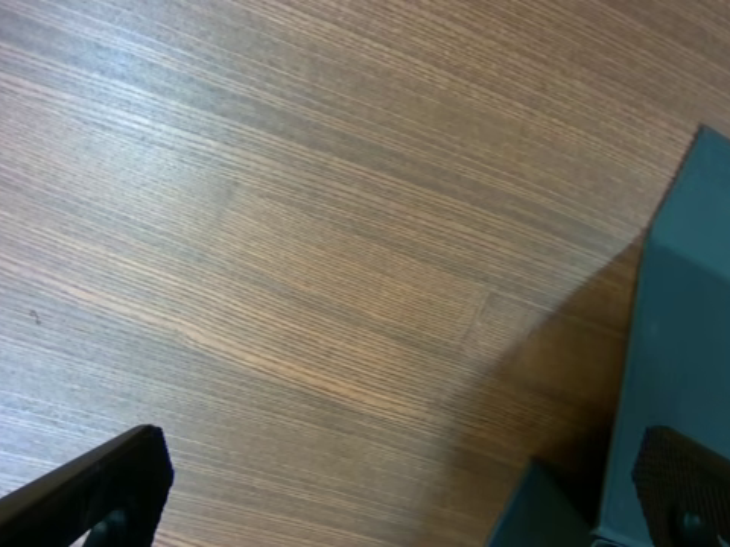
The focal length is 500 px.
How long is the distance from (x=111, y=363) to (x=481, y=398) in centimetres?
22.5

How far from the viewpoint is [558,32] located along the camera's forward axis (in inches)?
11.05

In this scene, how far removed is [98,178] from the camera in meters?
0.28

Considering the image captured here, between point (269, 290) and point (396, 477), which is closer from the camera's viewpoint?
point (269, 290)

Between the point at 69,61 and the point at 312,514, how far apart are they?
0.30 m

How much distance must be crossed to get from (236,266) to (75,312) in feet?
0.31

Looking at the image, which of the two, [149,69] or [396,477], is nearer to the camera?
[149,69]

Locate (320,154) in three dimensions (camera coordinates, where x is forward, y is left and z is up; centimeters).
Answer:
(28.6, 2.5, 6.8)

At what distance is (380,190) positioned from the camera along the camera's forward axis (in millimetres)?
291

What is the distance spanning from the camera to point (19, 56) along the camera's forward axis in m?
0.27

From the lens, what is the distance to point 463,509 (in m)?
0.33

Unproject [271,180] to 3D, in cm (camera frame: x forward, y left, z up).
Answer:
(28.7, 5.2, 5.3)

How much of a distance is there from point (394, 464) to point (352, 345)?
0.09 meters

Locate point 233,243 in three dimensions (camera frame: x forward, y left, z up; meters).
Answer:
(0.292, 0.075, 0.017)

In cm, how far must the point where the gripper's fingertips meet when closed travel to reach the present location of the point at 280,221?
21.4

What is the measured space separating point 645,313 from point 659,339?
0.02 metres

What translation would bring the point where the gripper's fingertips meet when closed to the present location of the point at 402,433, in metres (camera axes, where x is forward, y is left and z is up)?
(0.222, -0.017, -0.069)

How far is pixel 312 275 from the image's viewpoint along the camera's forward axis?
297 millimetres

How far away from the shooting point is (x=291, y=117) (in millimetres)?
282

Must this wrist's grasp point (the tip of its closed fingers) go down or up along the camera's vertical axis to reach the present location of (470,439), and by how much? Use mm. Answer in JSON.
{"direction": "down", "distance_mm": 76}

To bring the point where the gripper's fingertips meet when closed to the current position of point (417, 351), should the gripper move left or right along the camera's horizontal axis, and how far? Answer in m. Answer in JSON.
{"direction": "right", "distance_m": 0.026}

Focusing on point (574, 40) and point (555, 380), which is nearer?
point (574, 40)

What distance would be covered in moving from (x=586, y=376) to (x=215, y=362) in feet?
0.78

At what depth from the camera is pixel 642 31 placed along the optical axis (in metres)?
0.28

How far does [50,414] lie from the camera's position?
0.30 meters
